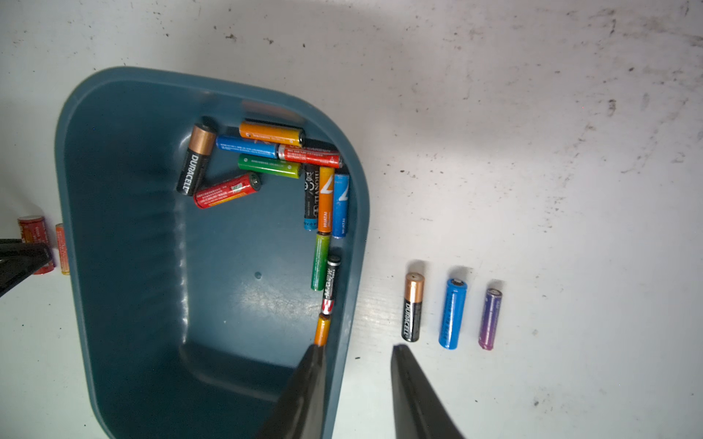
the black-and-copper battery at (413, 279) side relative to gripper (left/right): Right.
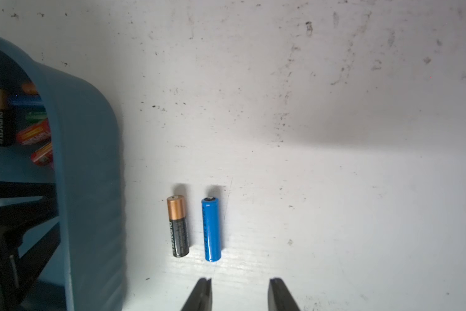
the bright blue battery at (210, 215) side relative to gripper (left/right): Left.
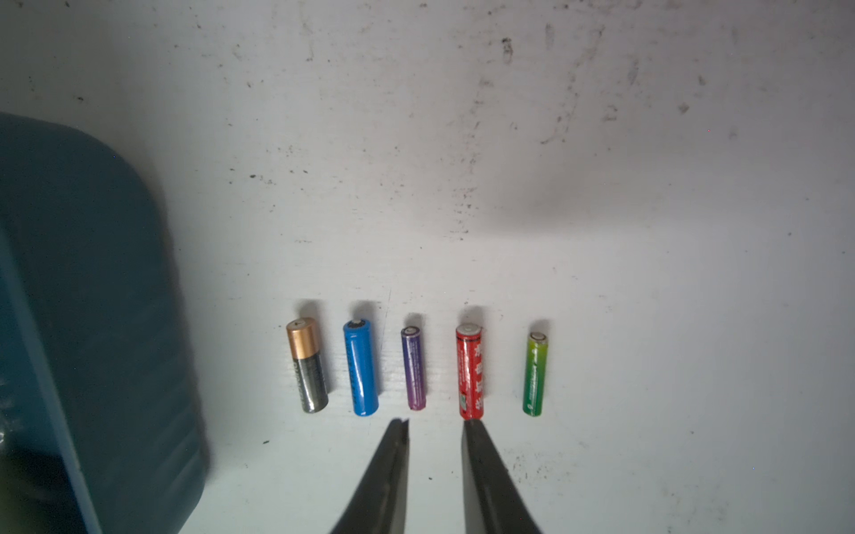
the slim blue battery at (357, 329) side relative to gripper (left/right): Left.
